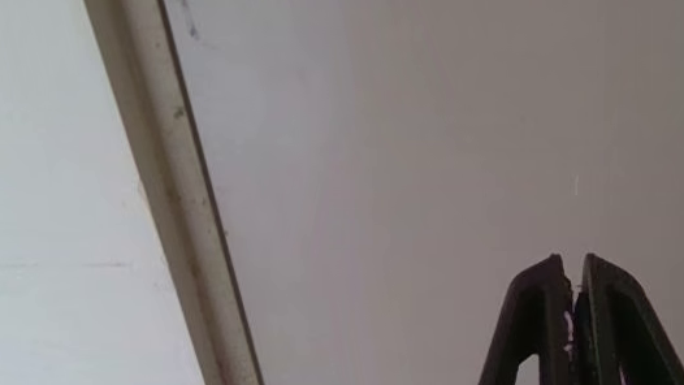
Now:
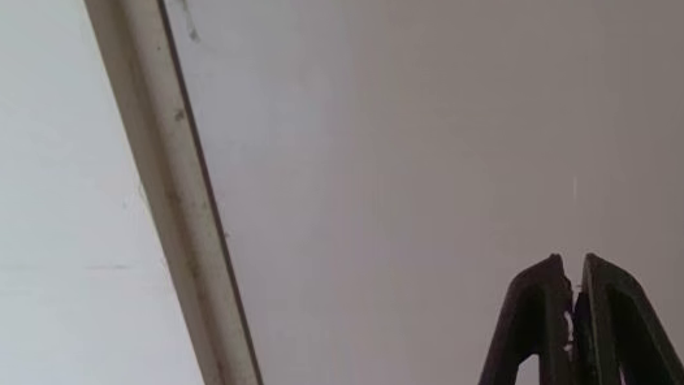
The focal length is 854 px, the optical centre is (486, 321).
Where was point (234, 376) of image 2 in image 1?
[234, 375]
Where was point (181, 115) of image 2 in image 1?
[180, 112]
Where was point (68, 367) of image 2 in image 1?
[67, 365]
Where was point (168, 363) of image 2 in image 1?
[167, 362]
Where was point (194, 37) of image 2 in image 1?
[193, 34]
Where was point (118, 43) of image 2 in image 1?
[117, 40]
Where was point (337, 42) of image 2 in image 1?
[337, 39]
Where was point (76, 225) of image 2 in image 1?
[74, 223]
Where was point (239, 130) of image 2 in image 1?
[239, 128]
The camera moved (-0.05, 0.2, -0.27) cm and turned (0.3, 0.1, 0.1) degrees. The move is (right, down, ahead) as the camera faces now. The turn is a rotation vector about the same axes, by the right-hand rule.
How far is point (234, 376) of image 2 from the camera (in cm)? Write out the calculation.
Match in image 1: (234, 375)
Lens distortion: small
With the camera's turn undone = (234, 375) rotated by (-0.3, -0.1, -0.1) degrees = (232, 380)
Disparity in y = 380 - 376 = 4 px, too small to triangulate
Estimated depth ≈ 70.0 cm
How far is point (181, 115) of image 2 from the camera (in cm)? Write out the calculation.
Match in image 1: (180, 112)
Lens distortion: small
With the camera's turn undone = (180, 112) rotated by (-0.3, -0.1, -0.1) degrees = (178, 117)
Disparity in x = 178 - 181 = -3 px, too small to triangulate
Estimated depth ≈ 56.2 cm
